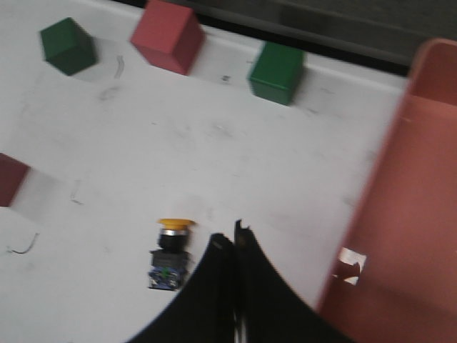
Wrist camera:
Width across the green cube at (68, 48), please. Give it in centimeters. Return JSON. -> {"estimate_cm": 7}
